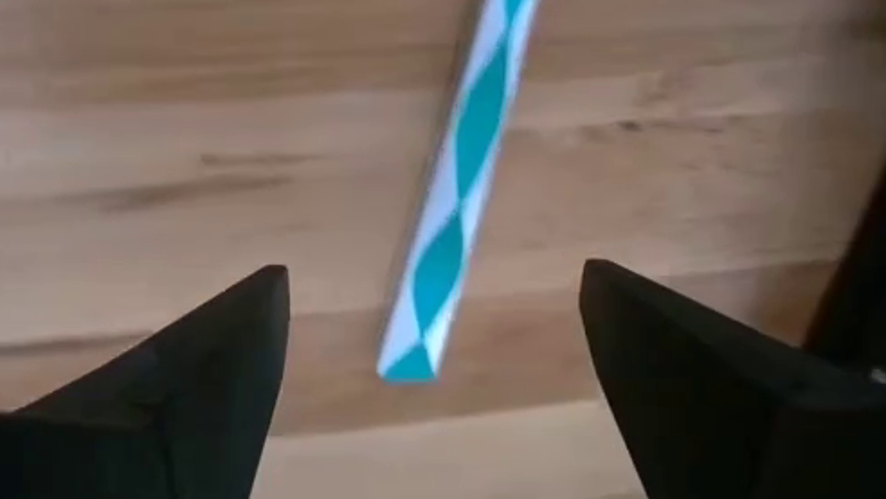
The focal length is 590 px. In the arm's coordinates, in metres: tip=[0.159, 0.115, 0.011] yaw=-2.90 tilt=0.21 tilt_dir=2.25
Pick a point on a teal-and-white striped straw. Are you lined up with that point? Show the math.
Teal-and-white striped straw: at (438, 253)
Where the gripper would land: (422, 229)
Offset right in the picture ≈ 0.004 m
Offset up in the picture ≈ -0.006 m
Picture right, in the arm's axes = (cos(yaw), sin(yaw)) = (cos(-2.90), sin(-2.90)) = (-0.971, -0.239)
Picture up, in the arm's axes = (-sin(yaw), cos(yaw)) = (0.239, -0.971)
Move = offset right × picture right + offset up × picture up = 0.004 × (-0.971, -0.239) + (-0.006) × (0.239, -0.971) = (-0.005, 0.005) m
Target = tip + move = (0.159, 0.115) + (-0.005, 0.005) = (0.154, 0.120) m
Length of the move = √((-0.005)² + 0.005²) = 0.007 m
Lined up (within 0.02 m)? 0.007 < 0.02, so yes
